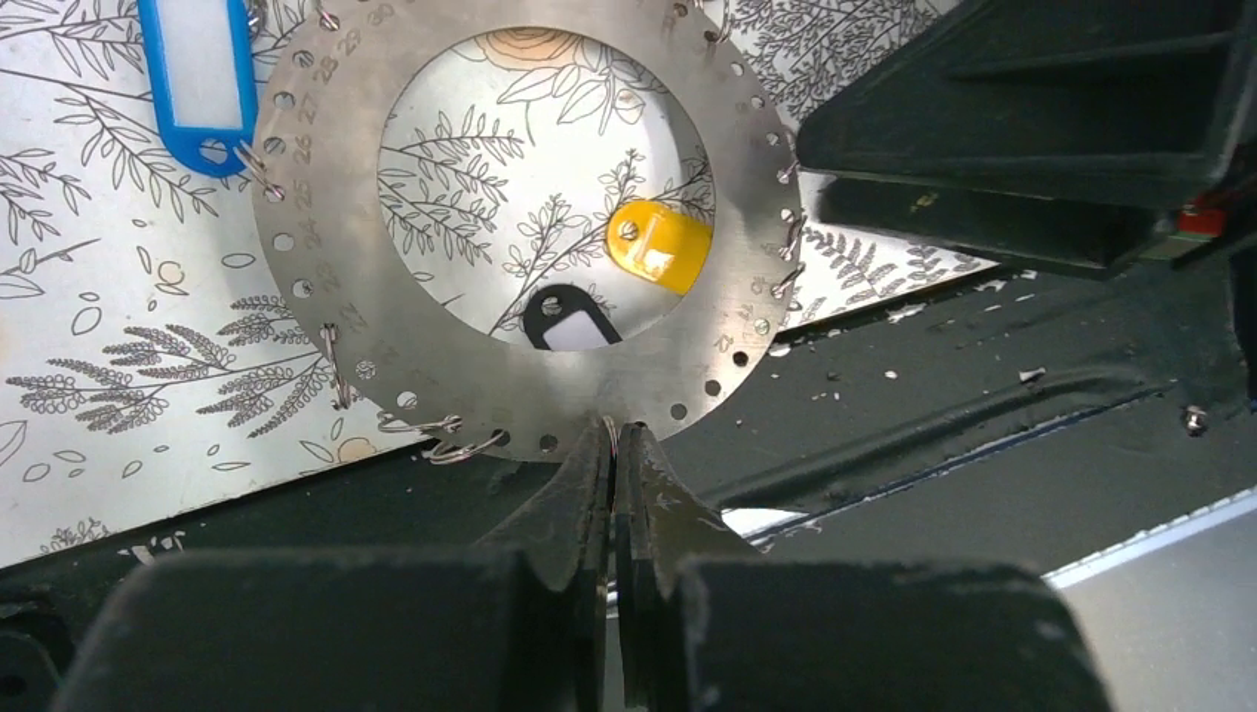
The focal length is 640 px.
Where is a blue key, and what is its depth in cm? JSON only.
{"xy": [200, 76], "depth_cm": 15.4}
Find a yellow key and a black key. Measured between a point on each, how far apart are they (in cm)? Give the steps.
Yellow key: at (660, 245), depth ≈ 19.0 cm
Black key: at (571, 318), depth ≈ 19.0 cm
Difference across the image ≈ 3.4 cm
Depth difference = 19.0 - 19.0 = 0.0 cm
Distance = √(difference across the image² + depth difference²) = √(3.4² + 0.0²) = 3.4 cm
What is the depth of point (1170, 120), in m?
0.118
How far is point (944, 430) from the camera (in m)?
0.228
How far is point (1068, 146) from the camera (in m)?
0.127
